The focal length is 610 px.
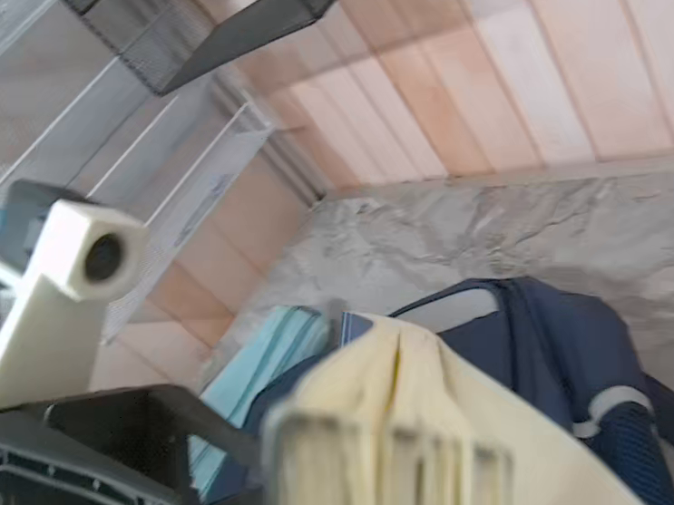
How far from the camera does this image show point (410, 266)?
64.7cm

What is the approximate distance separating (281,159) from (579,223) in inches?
20.70

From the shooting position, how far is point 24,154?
0.67 meters

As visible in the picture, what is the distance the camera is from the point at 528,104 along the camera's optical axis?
0.59 metres

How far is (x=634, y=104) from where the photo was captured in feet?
1.67

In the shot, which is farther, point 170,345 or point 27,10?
point 170,345

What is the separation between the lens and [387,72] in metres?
0.68

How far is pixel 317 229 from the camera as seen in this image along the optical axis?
86.4 centimetres

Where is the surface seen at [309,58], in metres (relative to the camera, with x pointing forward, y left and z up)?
(0.757, 0.028, 0.215)

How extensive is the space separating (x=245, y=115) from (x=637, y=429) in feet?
2.01

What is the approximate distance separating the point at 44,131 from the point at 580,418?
60.1 cm

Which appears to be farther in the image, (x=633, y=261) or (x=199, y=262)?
(x=199, y=262)

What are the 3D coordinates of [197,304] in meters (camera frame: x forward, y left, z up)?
(0.895, 0.194, -0.072)

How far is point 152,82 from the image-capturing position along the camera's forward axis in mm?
701

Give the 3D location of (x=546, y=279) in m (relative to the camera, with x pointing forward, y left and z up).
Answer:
(0.494, -0.176, -0.022)

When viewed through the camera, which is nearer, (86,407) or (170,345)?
(86,407)

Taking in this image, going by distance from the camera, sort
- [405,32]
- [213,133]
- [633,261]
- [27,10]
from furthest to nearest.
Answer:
[213,133] > [27,10] > [405,32] > [633,261]

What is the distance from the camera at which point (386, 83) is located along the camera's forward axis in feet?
2.29

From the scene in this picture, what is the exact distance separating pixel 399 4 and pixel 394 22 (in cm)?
2.2

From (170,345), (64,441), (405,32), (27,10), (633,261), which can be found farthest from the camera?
(170,345)

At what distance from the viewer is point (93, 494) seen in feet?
0.66

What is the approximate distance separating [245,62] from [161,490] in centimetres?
72.1

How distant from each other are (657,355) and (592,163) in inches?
10.01
